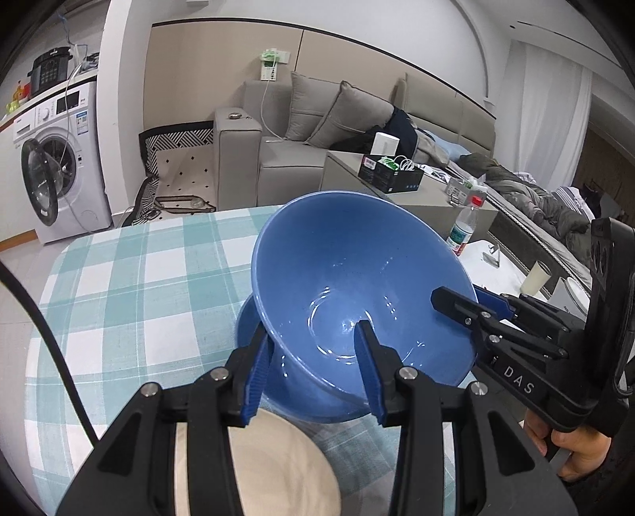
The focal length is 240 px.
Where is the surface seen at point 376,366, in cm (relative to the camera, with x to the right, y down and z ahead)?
(2.3, 3.9, 8.5)

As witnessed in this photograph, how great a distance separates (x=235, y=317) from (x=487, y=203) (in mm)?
1153

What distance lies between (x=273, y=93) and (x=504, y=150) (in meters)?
2.999

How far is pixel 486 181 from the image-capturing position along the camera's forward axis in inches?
54.87

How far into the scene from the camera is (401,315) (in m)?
0.202

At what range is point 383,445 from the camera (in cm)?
21.9

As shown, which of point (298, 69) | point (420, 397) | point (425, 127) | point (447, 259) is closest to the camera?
point (420, 397)

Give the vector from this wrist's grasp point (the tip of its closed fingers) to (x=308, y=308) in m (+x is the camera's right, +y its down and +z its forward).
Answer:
(-0.006, 0.001, 0.062)

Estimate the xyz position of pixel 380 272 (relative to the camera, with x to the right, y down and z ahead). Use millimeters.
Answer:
(60, 8, 221)

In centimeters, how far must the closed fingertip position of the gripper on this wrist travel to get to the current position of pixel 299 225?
8.2

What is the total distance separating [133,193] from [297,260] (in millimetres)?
1463

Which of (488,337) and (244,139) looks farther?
(244,139)

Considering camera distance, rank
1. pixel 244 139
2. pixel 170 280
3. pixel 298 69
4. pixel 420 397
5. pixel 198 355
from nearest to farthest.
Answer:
pixel 420 397 → pixel 198 355 → pixel 170 280 → pixel 244 139 → pixel 298 69

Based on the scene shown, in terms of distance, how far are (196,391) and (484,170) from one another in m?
1.963

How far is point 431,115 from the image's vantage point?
1763 millimetres

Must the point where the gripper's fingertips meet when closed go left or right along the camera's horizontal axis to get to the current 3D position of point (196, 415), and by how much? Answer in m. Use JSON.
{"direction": "left", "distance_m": 0.035}

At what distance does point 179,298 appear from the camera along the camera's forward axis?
324 millimetres

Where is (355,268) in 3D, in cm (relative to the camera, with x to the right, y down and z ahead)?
(3.7, 0.5, 22.2)

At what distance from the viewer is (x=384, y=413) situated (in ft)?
0.212

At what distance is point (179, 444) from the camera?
169 millimetres

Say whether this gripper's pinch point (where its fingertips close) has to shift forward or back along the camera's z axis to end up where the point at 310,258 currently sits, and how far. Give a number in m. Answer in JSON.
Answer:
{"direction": "forward", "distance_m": 0.066}

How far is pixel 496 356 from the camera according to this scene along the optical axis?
9.6cm

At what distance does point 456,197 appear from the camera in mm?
728

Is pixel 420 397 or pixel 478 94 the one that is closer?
pixel 420 397

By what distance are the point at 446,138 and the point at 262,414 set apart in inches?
104.93

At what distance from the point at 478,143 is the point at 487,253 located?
7.837 ft

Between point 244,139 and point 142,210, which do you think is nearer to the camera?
point 244,139
